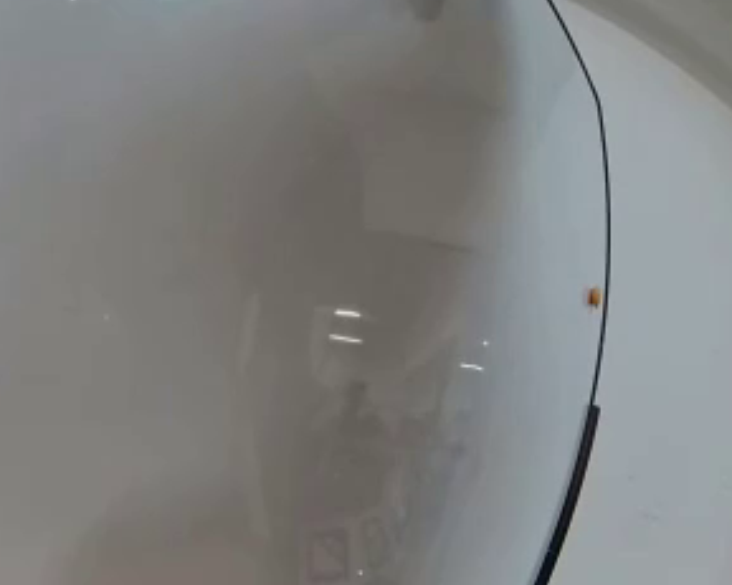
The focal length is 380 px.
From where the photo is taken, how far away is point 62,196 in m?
0.09

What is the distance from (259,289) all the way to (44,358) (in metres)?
0.08

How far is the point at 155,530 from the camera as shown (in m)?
0.10

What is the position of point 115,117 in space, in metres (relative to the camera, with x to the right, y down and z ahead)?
(-0.069, -0.059, 0.102)

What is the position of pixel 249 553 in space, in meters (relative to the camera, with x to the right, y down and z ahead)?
(-0.041, 0.102, 0.122)

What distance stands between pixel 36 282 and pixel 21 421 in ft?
0.13

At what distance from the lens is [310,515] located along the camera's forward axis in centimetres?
14.8

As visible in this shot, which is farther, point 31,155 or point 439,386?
point 439,386

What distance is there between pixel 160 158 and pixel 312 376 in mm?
97

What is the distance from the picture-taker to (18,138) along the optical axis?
0.08 meters

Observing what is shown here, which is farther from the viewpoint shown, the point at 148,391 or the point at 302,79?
the point at 302,79

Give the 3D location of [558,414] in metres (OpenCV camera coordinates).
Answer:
(0.228, 0.124, 0.441)

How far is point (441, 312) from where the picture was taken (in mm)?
228

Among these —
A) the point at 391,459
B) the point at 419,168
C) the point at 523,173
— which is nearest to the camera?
the point at 391,459

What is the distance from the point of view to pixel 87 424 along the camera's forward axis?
84 mm

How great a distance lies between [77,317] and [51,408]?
0.03m

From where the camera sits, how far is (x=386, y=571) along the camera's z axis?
0.19 metres

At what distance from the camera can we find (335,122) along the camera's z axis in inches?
6.79

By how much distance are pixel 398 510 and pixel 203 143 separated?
0.665 feet

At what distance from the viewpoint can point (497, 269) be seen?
0.950 feet

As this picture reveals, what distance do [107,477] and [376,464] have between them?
0.13m

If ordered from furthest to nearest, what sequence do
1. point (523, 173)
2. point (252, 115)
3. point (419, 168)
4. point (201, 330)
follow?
point (523, 173), point (419, 168), point (252, 115), point (201, 330)

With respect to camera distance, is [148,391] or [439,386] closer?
[148,391]
